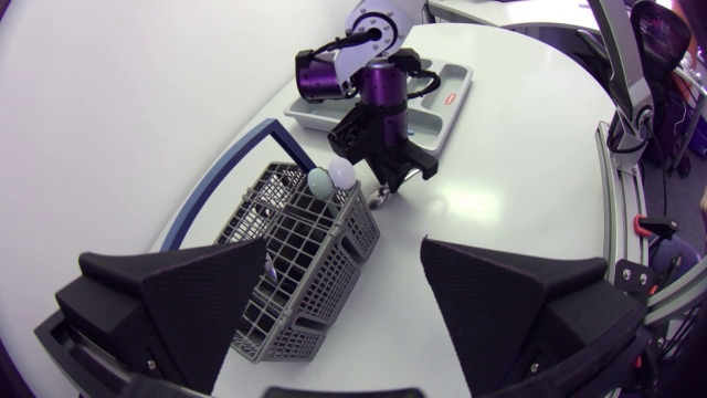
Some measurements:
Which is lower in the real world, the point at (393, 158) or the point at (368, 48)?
It's the point at (393, 158).
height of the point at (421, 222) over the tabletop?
Its height is 0.0 inches.
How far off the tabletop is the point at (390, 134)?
Its height is 4.6 inches.
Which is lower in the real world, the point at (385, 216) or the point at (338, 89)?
It's the point at (385, 216).
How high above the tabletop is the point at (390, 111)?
It's 5.8 inches up.
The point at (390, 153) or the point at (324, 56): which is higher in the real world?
It's the point at (324, 56).
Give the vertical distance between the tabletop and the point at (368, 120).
Its height is 5.6 inches.
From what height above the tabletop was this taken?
It's 12.5 inches up.
